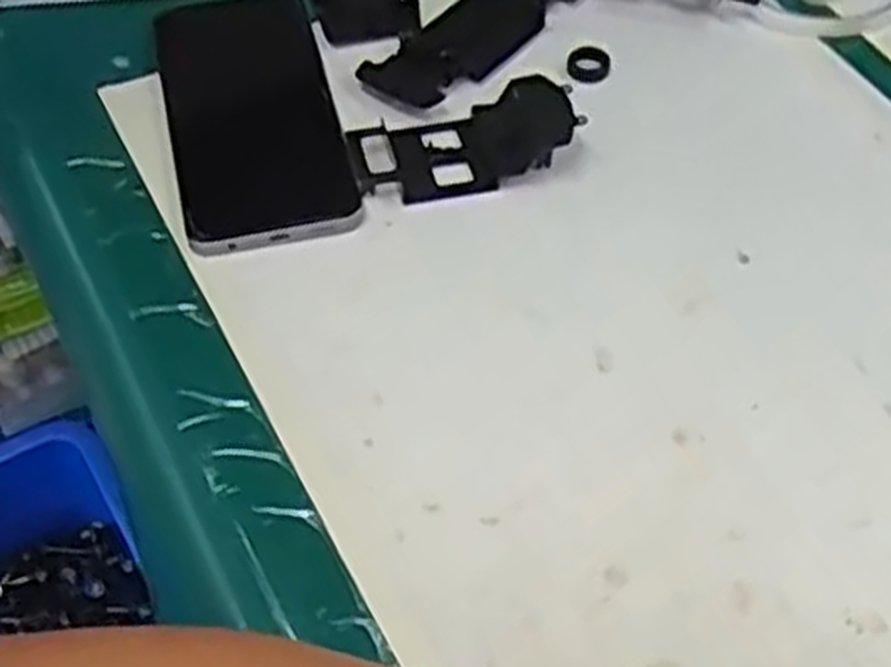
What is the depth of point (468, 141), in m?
0.49
